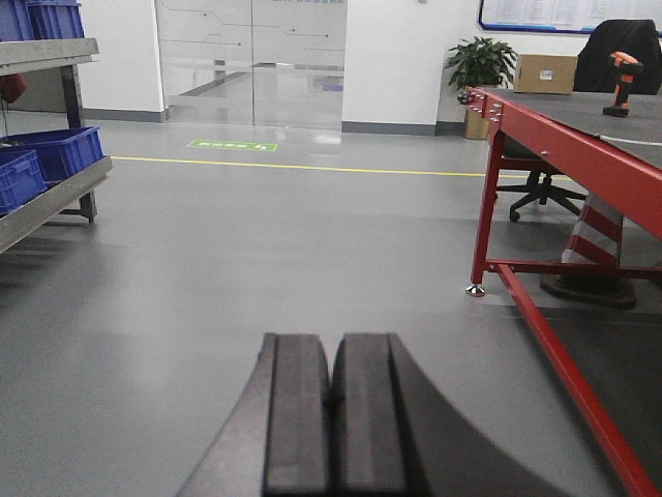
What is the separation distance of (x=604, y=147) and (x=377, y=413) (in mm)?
1181

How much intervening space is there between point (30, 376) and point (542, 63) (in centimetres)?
216.0

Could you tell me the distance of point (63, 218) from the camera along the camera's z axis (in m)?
2.683

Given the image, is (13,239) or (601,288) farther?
(601,288)

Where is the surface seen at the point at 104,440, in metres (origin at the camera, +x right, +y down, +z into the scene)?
(-0.590, 0.536, 1.320)

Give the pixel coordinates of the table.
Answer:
(564, 154)

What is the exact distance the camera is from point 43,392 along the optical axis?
147.4 cm

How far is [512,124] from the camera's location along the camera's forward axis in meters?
1.749

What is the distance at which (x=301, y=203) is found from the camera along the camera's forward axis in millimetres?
3088

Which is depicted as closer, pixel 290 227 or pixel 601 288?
pixel 601 288

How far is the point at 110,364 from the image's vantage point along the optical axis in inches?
62.84

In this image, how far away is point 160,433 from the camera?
4.426 ft

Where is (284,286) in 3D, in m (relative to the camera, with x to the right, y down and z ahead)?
(-0.201, 0.223, 2.105)

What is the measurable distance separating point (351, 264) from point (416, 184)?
4.537ft

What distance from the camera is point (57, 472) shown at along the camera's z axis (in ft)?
4.010

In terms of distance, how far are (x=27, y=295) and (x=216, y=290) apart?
709 millimetres

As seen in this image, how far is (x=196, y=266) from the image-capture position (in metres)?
2.236

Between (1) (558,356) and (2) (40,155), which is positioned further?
(2) (40,155)
